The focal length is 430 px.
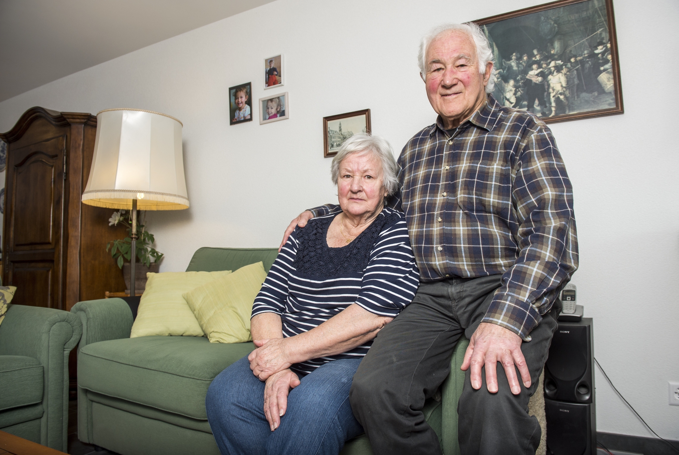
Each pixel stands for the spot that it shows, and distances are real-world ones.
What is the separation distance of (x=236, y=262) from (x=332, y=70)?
47.6 inches

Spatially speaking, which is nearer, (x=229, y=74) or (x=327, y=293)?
(x=327, y=293)

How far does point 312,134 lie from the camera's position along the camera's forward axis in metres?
2.49

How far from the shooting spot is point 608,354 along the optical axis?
1.75 m

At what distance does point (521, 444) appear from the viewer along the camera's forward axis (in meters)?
0.89

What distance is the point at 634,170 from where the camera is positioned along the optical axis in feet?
5.65

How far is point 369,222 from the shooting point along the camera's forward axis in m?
1.43

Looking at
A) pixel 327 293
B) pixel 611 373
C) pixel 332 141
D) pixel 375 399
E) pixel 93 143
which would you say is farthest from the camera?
pixel 93 143

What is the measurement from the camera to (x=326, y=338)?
118 centimetres

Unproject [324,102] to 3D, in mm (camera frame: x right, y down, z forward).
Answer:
(-89, -715, 2459)

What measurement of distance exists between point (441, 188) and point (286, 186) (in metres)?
1.43

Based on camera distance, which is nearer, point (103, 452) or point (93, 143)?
point (103, 452)

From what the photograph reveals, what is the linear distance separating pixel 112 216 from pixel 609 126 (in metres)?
2.90

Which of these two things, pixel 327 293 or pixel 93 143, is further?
pixel 93 143

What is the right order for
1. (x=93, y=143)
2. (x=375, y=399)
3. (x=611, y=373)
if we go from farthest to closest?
(x=93, y=143) → (x=611, y=373) → (x=375, y=399)

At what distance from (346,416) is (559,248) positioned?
67cm

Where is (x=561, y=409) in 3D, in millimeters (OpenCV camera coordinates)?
(726, 595, 1400)

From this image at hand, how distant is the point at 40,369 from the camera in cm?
169

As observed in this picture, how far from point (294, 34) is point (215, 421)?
219 cm

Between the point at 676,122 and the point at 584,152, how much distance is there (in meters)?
0.32

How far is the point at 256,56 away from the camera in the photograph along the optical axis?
2.71m

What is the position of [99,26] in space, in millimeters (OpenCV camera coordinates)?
(-1664, -1393, 2969)

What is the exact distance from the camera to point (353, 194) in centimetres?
138
